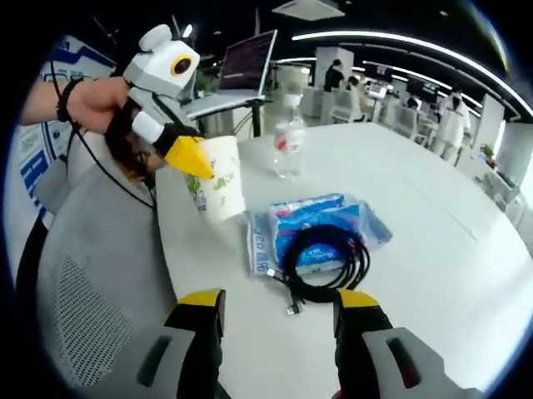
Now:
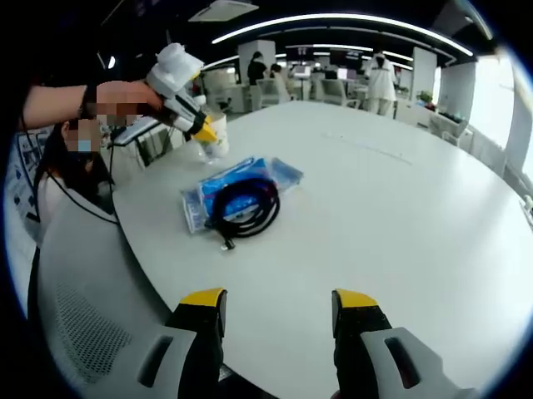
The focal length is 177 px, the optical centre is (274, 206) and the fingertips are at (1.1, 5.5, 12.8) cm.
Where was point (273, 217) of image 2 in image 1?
[354, 282]
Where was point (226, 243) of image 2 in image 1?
[294, 306]
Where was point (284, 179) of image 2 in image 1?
[372, 236]
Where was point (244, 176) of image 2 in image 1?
[330, 220]
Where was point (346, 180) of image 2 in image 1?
[426, 251]
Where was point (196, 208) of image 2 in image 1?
[262, 242]
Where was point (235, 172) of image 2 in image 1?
[320, 210]
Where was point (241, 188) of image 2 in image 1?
[323, 234]
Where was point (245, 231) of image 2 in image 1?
[321, 296]
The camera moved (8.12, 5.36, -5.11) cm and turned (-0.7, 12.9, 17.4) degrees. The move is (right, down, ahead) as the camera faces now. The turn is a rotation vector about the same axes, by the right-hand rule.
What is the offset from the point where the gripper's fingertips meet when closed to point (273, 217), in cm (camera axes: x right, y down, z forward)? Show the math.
Same point in image 1: (354, 282)
Lens distortion: too large to triangulate
Estimated depth ≈ 25.6 cm
Right of the camera = (x - centre x) × depth / focal length = (273 - 274) × 25.6 / 177 = -0.1 cm
Down from the camera = (y - centre y) × depth / focal length = (217 - 206) × 25.6 / 177 = 1.6 cm
From the fingertips = (right, down, depth) - fingertips = (-0.1, 1.6, 25.6) - (1.1, 5.5, 12.8) = (-1.2, -3.9, 12.8) cm
Would closing now pinch that exact spot? no
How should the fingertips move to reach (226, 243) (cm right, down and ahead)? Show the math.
Same point in image 1: (294, 306)
Lens distortion: too large to triangulate
Estimated depth ≈ 22.9 cm
Right of the camera ≈ -6.4 cm
Down from the camera ≈ 5.0 cm
From the fingertips = (right, down, depth) - fingertips = (-6.4, 5.0, 22.9) - (1.1, 5.5, 12.8) = (-7.5, -0.5, 10.1) cm
Would closing now pinch that exact spot? no
